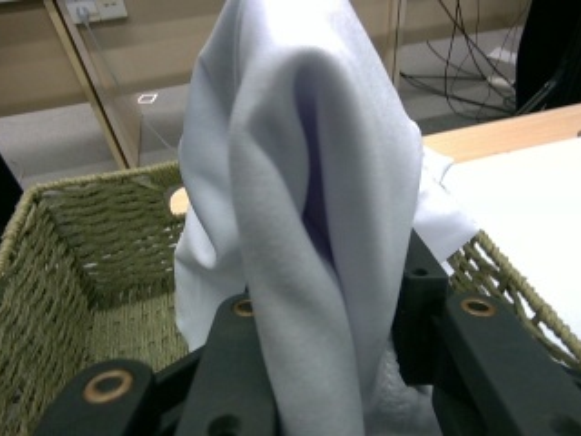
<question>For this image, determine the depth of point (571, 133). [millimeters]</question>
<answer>Maybe 528 mm.</answer>
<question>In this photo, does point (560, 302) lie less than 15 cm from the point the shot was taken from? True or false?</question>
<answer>False.</answer>
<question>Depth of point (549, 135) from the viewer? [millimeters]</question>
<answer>Close to 528 mm.</answer>
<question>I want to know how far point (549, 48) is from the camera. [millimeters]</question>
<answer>Looks like 1286 mm.</answer>
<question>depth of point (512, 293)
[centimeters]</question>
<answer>It's 18.4 cm away.</answer>
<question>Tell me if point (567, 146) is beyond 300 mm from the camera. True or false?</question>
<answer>True.</answer>
